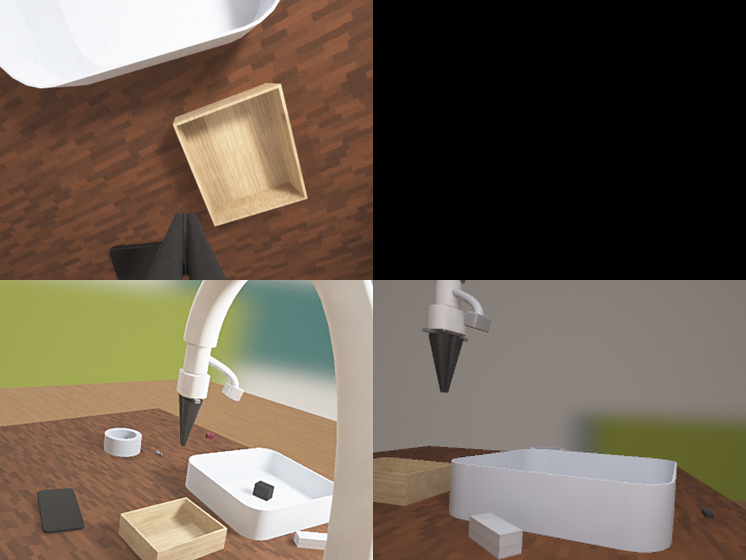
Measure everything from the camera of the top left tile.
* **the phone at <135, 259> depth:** 0.336 m
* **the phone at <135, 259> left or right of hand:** left
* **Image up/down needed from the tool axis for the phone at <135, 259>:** down
